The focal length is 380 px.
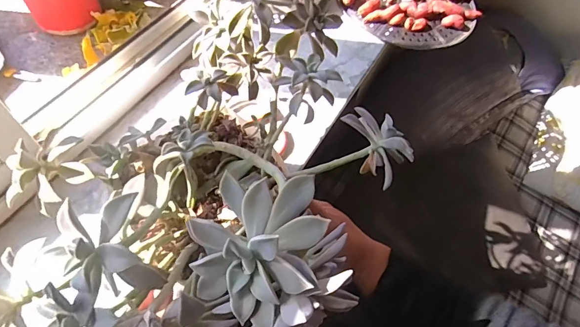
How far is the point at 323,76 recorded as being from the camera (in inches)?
14.26

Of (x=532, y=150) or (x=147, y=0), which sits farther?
(x=532, y=150)

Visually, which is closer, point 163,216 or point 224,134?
point 163,216

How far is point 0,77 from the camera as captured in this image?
0.574 metres

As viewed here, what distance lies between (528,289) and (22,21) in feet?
3.811

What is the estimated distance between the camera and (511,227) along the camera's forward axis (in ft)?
2.930

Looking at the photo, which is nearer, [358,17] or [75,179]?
[75,179]

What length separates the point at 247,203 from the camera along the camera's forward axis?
25.8 centimetres

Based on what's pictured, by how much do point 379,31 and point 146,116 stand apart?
1.368ft

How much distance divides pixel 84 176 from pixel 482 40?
0.994 metres

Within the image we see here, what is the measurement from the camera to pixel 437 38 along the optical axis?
2.192 ft

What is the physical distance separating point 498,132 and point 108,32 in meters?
1.017

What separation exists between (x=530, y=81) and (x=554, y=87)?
9.9 cm

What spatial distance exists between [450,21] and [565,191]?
0.581 m

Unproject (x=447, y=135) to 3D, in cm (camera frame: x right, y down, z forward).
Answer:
(40.7, -7.4, 97.1)

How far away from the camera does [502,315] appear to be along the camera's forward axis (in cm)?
37.8

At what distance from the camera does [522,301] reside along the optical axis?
89.2cm

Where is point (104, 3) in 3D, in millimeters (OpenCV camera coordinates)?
(-324, -282, 671)

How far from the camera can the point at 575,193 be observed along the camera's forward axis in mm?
928

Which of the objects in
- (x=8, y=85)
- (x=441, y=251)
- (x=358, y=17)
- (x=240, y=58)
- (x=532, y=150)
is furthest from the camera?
(x=532, y=150)

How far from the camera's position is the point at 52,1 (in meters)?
0.571

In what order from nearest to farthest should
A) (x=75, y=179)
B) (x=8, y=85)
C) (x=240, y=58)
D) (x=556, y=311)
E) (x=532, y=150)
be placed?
(x=75, y=179) → (x=240, y=58) → (x=8, y=85) → (x=556, y=311) → (x=532, y=150)

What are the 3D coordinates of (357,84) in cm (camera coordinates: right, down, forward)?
(10.8, -12.6, 59.9)
